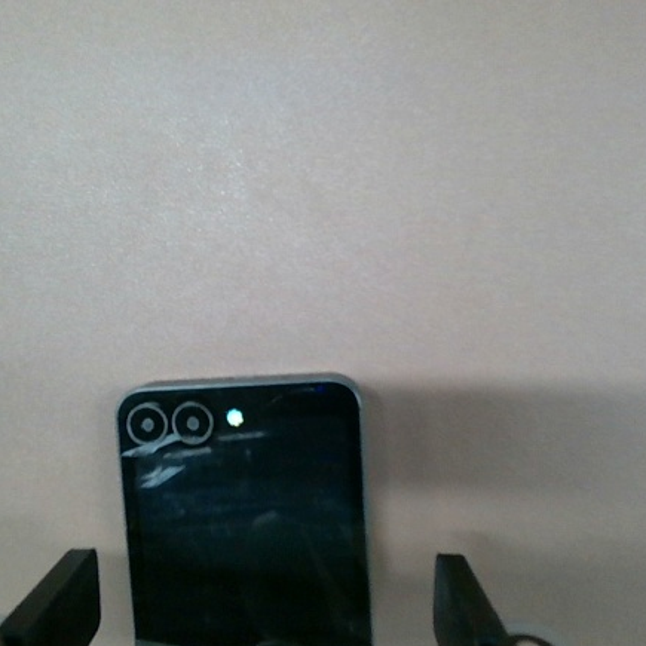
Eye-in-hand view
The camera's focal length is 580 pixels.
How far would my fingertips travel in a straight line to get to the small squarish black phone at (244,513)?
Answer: 1.8cm
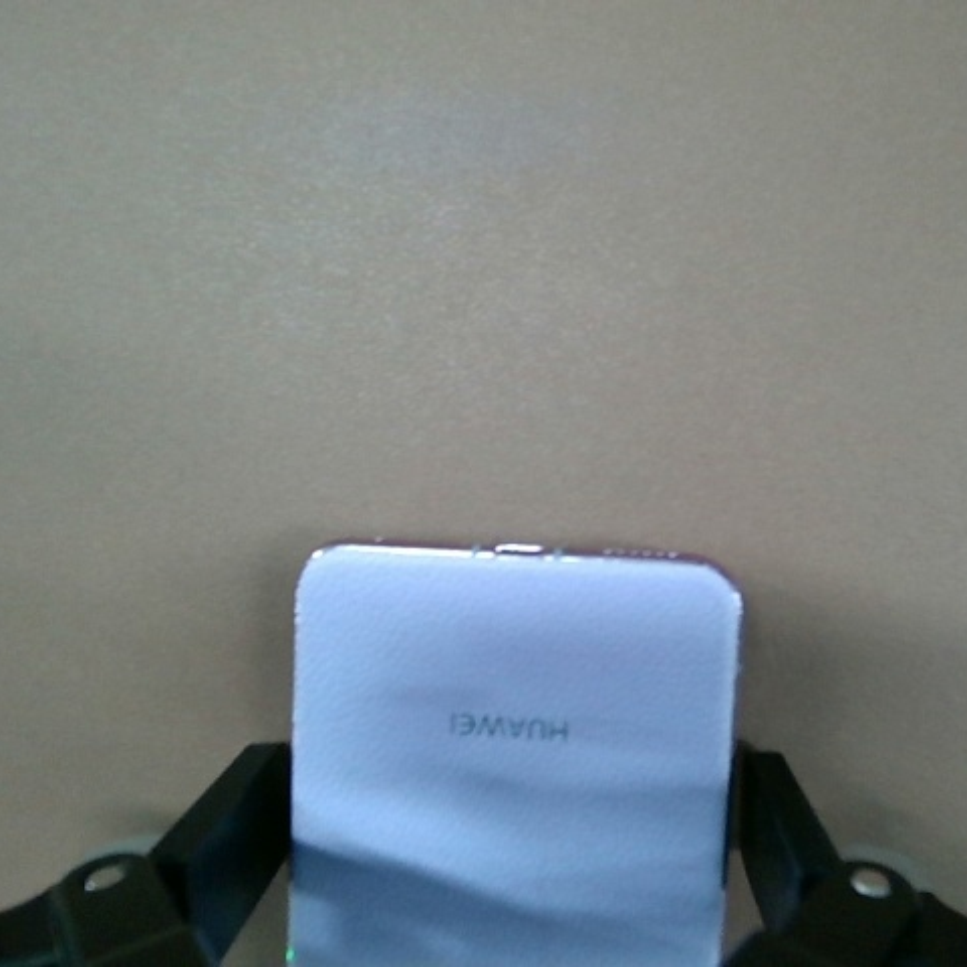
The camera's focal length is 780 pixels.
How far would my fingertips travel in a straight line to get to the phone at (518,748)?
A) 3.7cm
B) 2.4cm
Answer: A) 3.7cm
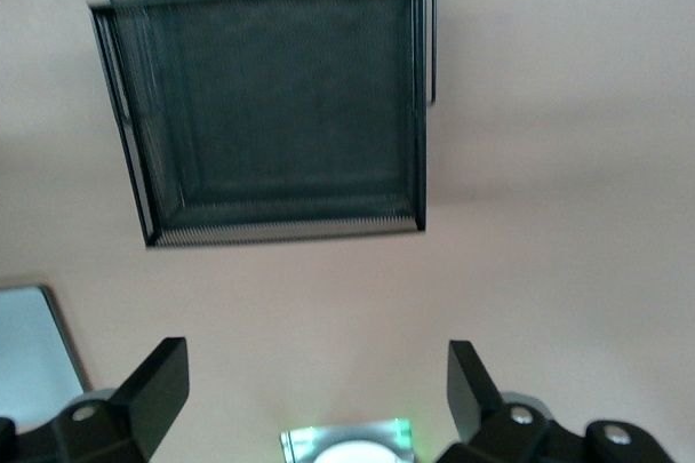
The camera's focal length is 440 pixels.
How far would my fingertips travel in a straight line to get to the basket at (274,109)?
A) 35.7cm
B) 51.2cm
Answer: A) 35.7cm
